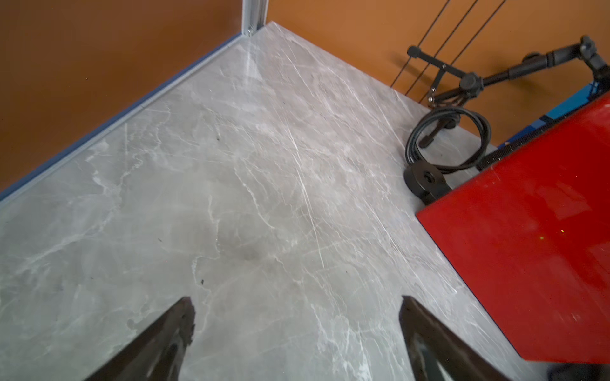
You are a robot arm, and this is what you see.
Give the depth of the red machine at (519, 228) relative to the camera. 21.1 centimeters
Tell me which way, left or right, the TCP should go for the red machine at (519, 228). Right
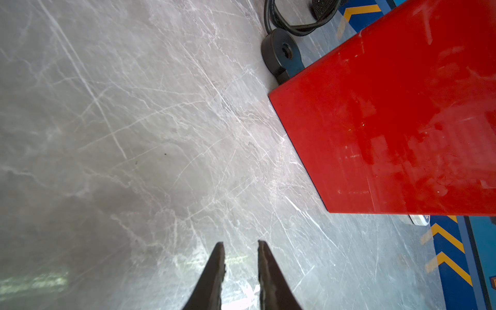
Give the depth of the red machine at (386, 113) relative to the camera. 15.5 centimeters
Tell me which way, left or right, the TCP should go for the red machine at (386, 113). Right
